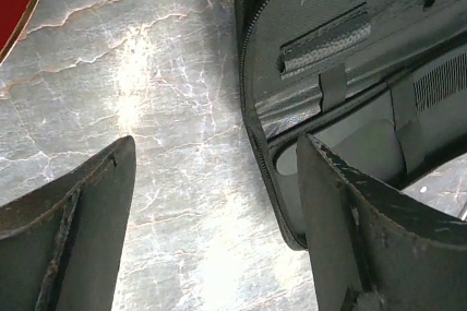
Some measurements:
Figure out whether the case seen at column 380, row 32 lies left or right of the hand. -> Right
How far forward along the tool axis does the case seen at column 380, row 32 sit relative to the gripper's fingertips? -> 105 mm
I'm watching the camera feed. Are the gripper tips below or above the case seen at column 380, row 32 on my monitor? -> Below
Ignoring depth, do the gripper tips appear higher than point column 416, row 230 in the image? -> Yes
